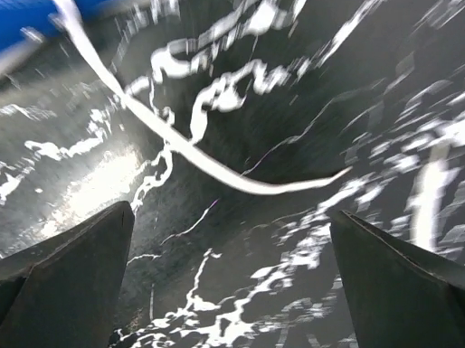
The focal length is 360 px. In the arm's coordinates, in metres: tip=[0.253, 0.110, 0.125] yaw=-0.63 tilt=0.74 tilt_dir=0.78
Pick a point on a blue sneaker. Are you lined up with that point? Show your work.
Blue sneaker: pixel (6, 0)
Going straight down, the gripper lands at: (207, 174)
Gap right in the image ≈ -0.100 m
Gap up in the image ≈ 0.100 m
Image right, in the arm's axes = (cos(yaw), sin(yaw)) = (cos(-0.63), sin(-0.63)) = (0.808, -0.589)
Image up, in the arm's axes = (-sin(yaw), cos(yaw)) = (0.589, 0.808)
Move = gap right × image right + gap up × image up = -0.100 × (0.808, -0.589) + 0.100 × (0.589, 0.808) = (-0.022, 0.140) m
New position = tip + move = (0.253, 0.110) + (-0.022, 0.140) = (0.231, 0.250) m
Length of the move = √((-0.022)² + 0.140²) = 0.142 m
Lined up (within 0.02 m)? 0.142 ≥ 0.02, so no
